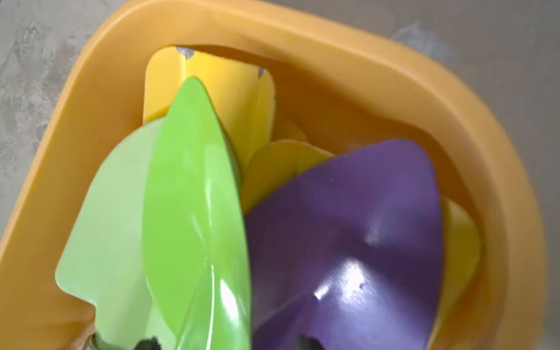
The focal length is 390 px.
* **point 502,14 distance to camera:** 15.1 centimeters
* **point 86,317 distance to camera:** 19.5 centimeters
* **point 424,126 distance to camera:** 11.0 centimeters
